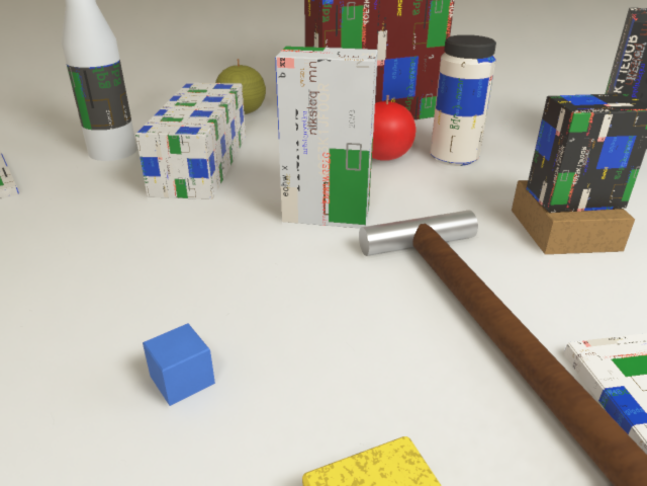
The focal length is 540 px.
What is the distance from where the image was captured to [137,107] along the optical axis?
0.853m

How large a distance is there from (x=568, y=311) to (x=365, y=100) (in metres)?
0.242

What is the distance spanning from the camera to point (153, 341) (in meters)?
0.354

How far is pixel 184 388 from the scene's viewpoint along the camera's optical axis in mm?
350

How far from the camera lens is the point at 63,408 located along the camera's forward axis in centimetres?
34.9

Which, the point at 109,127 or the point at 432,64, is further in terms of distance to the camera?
the point at 432,64

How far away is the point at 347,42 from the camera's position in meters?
0.706

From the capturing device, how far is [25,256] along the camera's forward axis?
497 millimetres

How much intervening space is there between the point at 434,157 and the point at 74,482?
52.4 cm

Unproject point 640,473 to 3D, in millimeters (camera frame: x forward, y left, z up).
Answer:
(283, -165, -120)

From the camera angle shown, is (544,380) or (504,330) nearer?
(544,380)

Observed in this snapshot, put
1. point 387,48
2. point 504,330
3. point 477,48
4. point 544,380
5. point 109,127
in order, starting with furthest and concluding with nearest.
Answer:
point 387,48
point 109,127
point 477,48
point 504,330
point 544,380

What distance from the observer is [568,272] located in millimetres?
478

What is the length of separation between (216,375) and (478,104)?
17.14 inches

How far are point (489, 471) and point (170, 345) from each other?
0.685ft

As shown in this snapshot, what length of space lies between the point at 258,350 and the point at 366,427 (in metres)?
0.100

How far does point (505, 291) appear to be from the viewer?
0.455 metres

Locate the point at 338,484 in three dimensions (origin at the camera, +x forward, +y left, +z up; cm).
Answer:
(27.6, -0.7, -12.3)

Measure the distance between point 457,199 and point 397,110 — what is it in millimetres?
134

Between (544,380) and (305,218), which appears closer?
(544,380)

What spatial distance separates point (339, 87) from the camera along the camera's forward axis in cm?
46.9

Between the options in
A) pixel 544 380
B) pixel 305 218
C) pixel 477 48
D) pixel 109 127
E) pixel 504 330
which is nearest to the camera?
pixel 544 380

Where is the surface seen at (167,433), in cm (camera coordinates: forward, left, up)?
(33.2, 9.6, -11.7)
